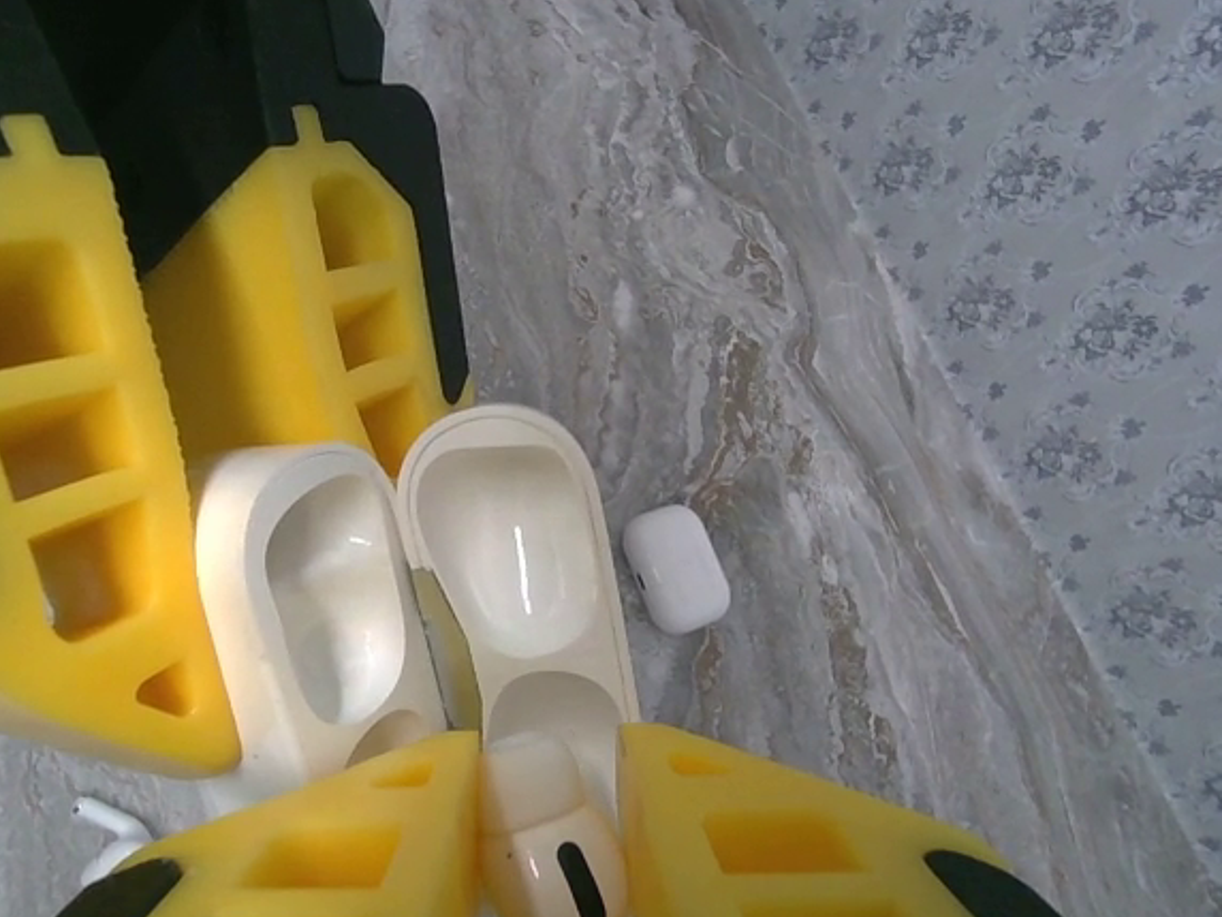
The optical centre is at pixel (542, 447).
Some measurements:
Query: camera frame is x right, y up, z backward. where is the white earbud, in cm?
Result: (0.1, -4.2, -8.3)
